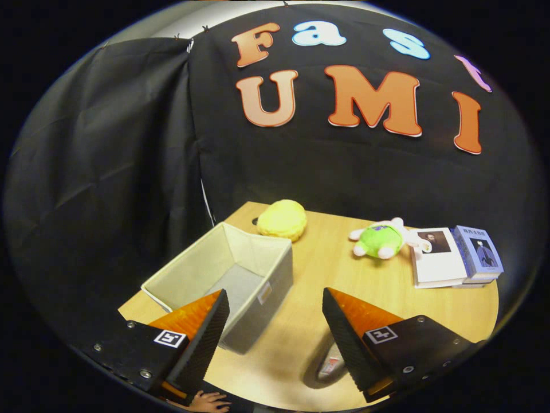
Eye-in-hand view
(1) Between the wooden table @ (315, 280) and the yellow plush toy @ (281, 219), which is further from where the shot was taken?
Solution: The yellow plush toy
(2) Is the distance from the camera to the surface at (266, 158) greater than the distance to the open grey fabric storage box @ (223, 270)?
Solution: Yep
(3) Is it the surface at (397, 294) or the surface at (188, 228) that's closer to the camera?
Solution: The surface at (397, 294)
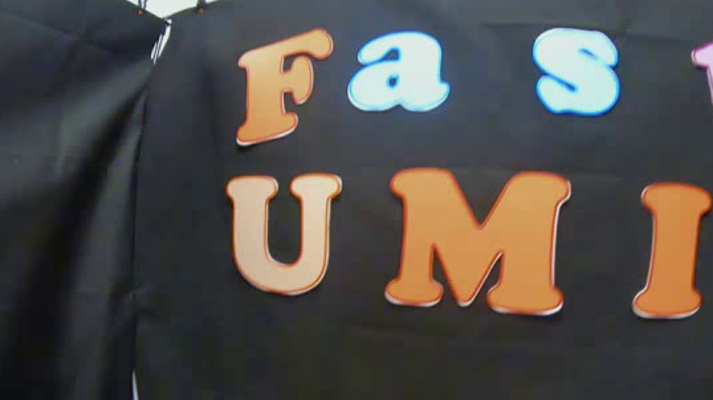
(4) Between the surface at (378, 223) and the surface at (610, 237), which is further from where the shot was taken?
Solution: The surface at (378, 223)
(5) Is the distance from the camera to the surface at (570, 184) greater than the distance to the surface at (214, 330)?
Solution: Nope
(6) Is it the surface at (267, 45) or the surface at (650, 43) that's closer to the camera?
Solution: The surface at (650, 43)
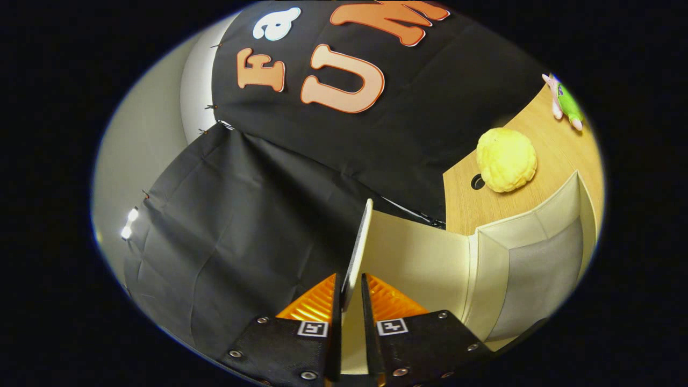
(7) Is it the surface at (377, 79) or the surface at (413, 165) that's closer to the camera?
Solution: The surface at (377, 79)
